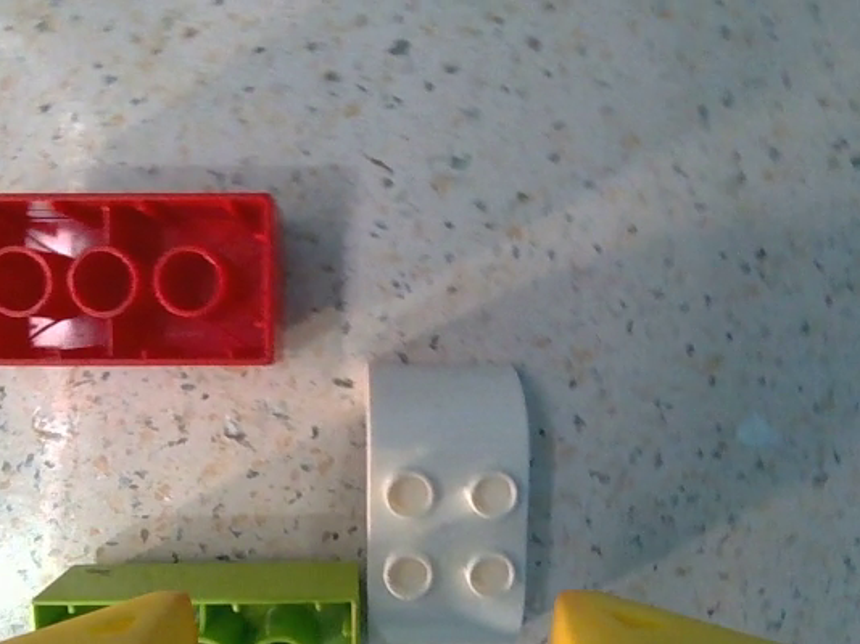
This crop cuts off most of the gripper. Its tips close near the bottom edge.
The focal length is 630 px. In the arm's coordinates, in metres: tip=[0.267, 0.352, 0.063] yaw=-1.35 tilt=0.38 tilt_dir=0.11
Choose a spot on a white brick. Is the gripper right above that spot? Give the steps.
White brick: at (446, 504)
Where the gripper would land: (364, 553)
Offset right in the picture ≈ 0.016 m
Offset up in the picture ≈ 0.010 m
Picture right, in the arm's axes = (cos(yaw), sin(yaw)) = (cos(-1.35), sin(-1.35)) = (0.219, -0.976)
Picture up, in the arm's axes = (-sin(yaw), cos(yaw)) = (0.976, 0.219)
Move = offset right * picture right + offset up * picture up = 0.016 * (0.219, -0.976) + 0.010 * (0.976, 0.219) = (0.013, -0.013) m
New position = tip + move = (0.267, 0.352) + (0.013, -0.013) = (0.280, 0.339) m
Length of the move = sqrt(0.013^2 + (-0.013)^2) = 0.018 m
Lined up (within 0.02 m)? 0.018 < 0.02, so yes
